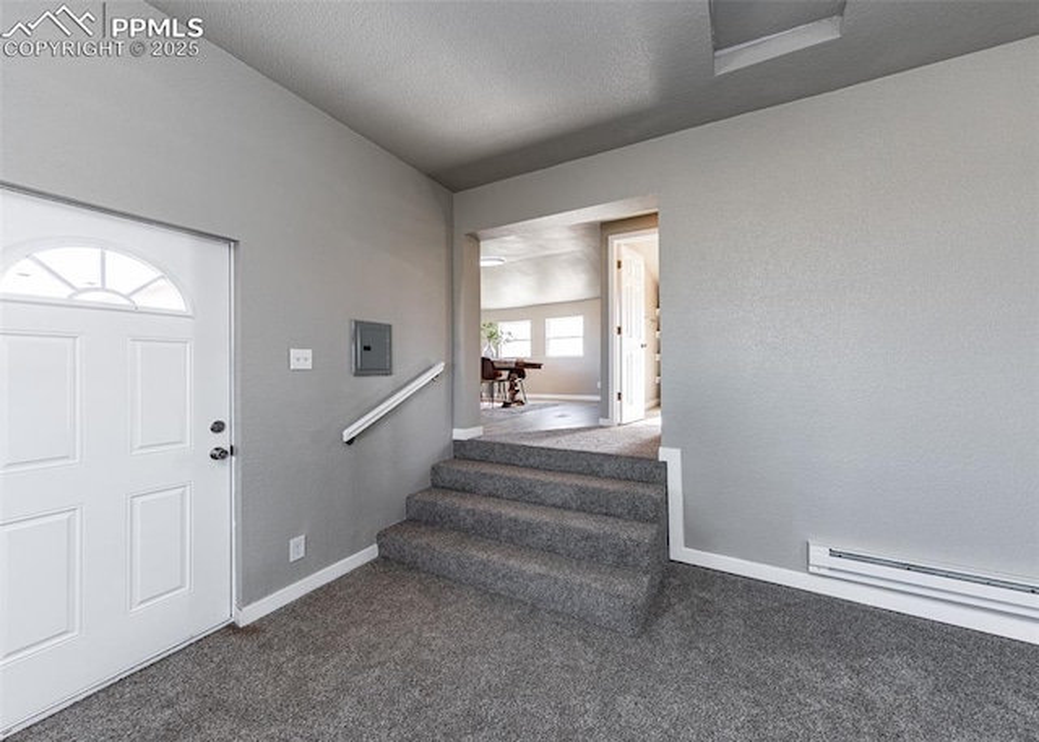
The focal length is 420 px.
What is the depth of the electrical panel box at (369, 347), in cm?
264.3
